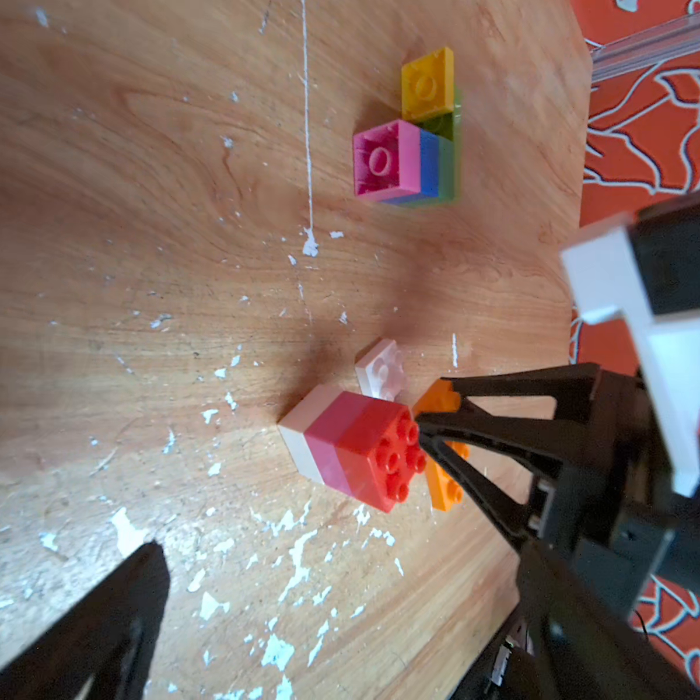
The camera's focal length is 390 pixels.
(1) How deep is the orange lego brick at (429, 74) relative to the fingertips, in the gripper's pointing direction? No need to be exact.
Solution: 214 millimeters
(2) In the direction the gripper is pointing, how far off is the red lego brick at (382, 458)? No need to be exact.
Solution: 56 millimeters
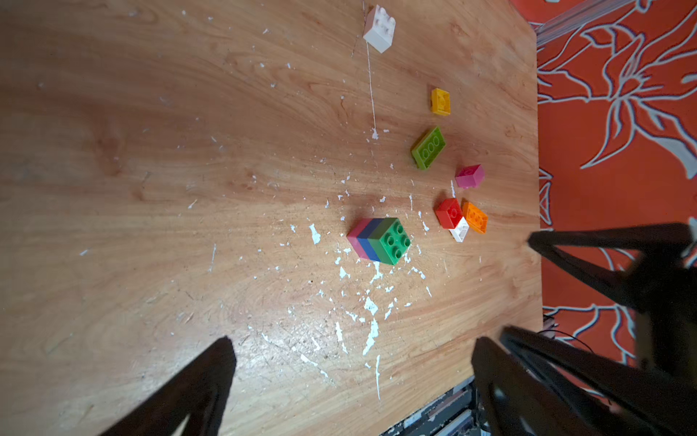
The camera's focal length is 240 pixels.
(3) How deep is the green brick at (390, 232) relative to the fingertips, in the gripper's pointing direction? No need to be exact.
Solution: 141 millimeters
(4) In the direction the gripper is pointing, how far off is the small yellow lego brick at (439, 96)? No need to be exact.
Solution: 343 millimeters
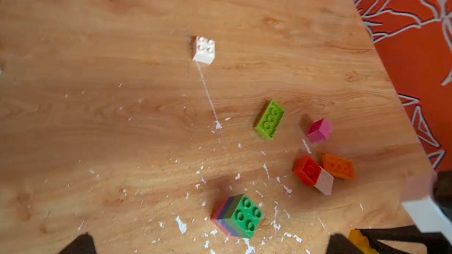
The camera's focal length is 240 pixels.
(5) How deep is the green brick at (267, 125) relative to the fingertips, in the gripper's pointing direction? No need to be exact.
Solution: 274 millimeters
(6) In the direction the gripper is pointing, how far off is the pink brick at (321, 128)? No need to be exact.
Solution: 286 millimeters
